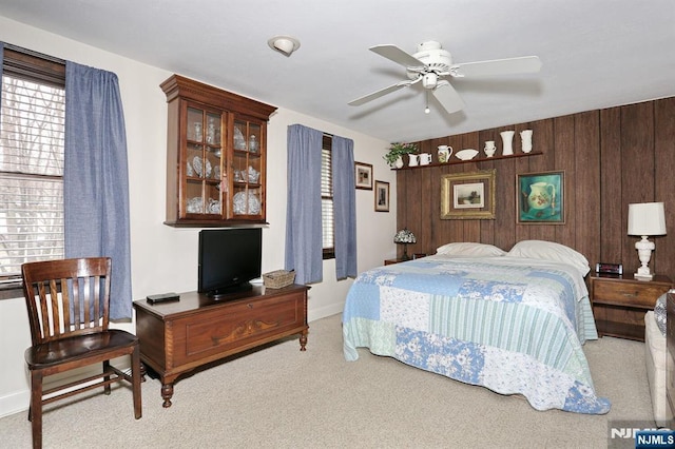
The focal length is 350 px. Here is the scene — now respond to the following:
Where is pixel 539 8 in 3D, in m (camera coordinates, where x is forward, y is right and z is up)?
(2.13, 1.25, 1.33)

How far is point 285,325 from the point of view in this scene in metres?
3.30

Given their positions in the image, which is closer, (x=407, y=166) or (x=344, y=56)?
(x=344, y=56)

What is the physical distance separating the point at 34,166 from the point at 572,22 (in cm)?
379

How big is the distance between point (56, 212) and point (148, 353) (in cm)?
123

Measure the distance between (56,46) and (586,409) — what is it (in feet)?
14.3

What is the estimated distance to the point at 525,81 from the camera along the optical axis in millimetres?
3277

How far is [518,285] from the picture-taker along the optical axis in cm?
259

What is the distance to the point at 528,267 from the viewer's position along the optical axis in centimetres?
348

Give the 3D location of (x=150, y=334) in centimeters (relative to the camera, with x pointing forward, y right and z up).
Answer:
(261, -141, -83)

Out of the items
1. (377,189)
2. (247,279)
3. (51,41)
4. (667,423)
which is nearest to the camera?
(667,423)

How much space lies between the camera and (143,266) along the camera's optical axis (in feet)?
9.61

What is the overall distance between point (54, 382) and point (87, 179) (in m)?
1.48

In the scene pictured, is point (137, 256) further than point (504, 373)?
Yes

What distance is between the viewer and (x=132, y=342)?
2.21 meters

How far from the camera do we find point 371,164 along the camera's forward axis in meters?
5.43

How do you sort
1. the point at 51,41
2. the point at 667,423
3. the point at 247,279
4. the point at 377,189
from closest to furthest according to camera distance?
1. the point at 667,423
2. the point at 51,41
3. the point at 247,279
4. the point at 377,189

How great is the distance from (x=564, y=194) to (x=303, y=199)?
3272mm

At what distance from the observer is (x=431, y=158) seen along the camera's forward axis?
552cm

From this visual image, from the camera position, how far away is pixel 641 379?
2689mm

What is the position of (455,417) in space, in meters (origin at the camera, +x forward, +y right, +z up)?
(2.22, 0.76, -1.24)

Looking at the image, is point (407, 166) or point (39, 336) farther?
point (407, 166)

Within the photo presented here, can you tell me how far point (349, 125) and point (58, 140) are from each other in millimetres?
3259
